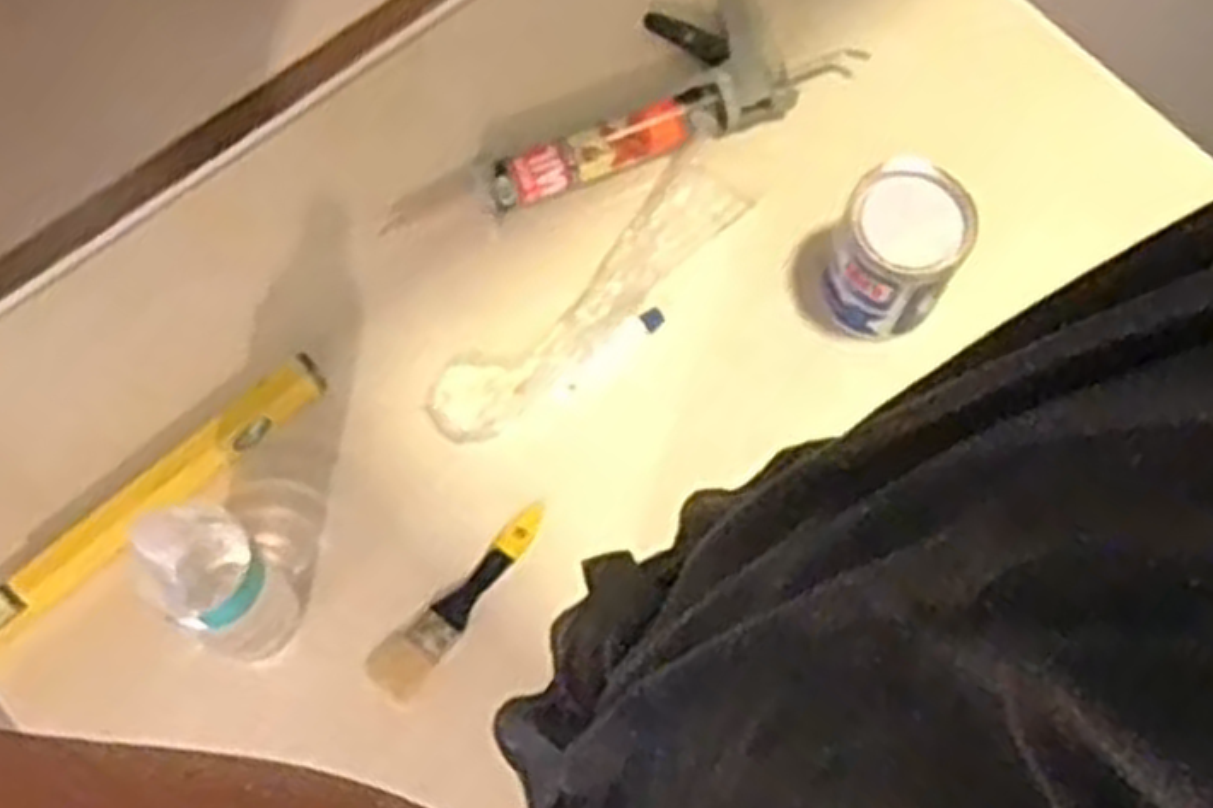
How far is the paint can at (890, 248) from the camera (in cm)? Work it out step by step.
Edges: (939, 168), (851, 337)
True size across the view ≈ 15.4 cm
Size in pixels = √((939 − 851)² + (337 − 168)²) = 191 px
Focal length ≈ 1300 px
Depth = focal length × true size / size in pixels = 1300 × 15.4 / 191 = 104.8 cm
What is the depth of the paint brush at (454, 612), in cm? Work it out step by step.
Edges: (372, 682), (544, 510)
True size across the view ≈ 19.0 cm
Size in pixels = √((544 − 372)² + (682 − 510)²) = 243 px
Depth = focal length × true size / size in pixels = 1300 × 19.0 / 243 = 101.6 cm
